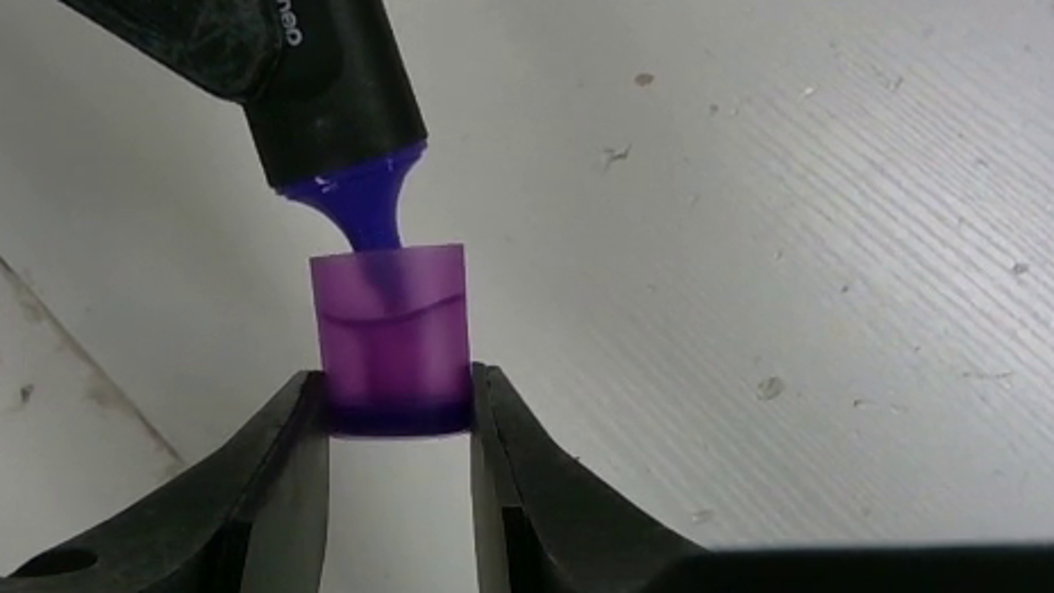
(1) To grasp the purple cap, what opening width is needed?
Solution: 0.023 metres.
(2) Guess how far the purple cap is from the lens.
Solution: 0.141 metres.
